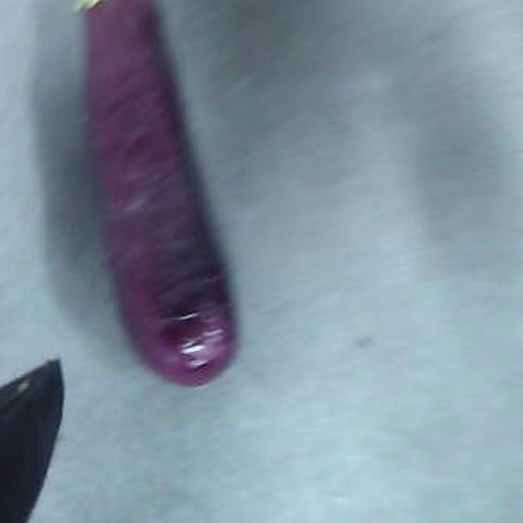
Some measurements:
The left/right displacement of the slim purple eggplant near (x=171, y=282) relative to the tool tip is 4.7 cm left.
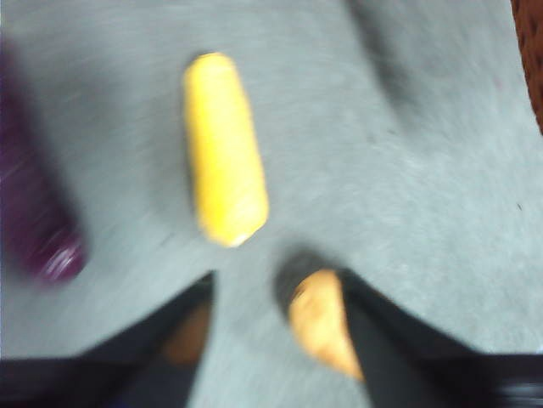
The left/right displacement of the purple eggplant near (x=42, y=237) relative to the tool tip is 12.9 cm left.
